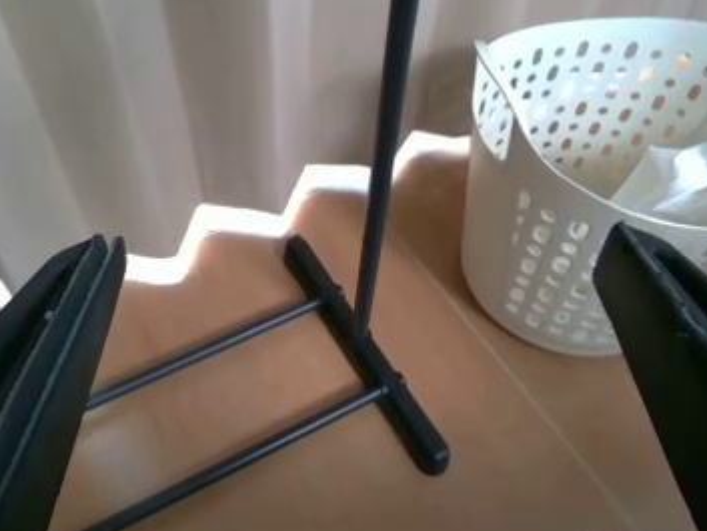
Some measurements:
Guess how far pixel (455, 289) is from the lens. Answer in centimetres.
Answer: 102.4 cm
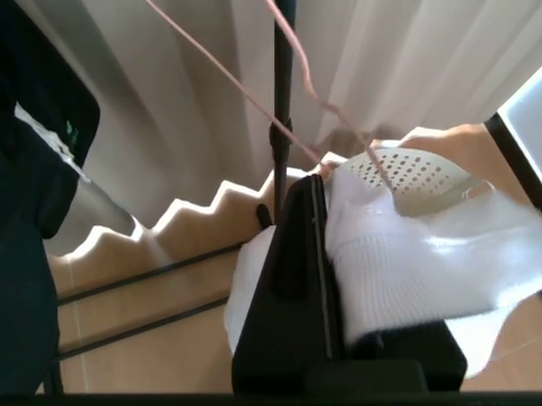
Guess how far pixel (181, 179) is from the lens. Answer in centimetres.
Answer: 113.2 cm
